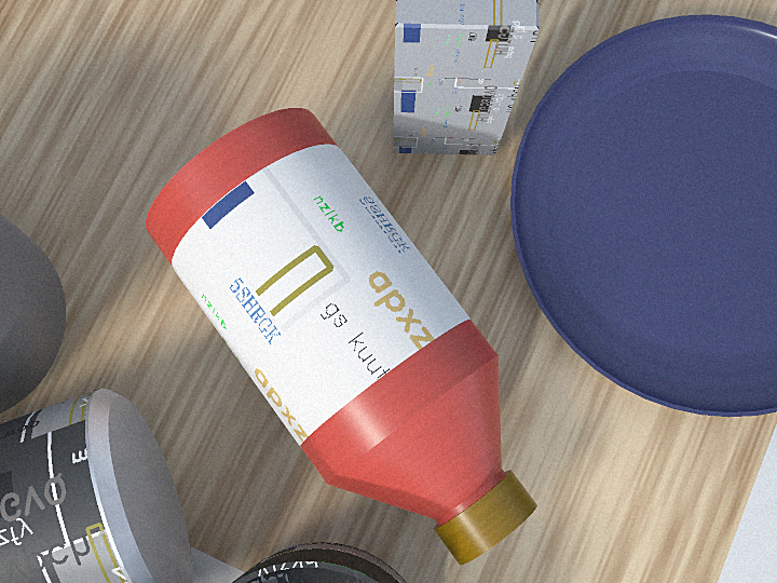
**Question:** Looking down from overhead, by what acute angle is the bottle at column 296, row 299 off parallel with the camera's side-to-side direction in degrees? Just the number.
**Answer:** 53

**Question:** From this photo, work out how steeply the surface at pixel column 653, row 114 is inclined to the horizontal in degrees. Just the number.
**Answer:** 0

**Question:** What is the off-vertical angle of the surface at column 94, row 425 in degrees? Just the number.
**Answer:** 33

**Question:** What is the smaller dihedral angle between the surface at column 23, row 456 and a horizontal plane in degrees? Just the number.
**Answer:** 37

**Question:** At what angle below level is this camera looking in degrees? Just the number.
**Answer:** 80

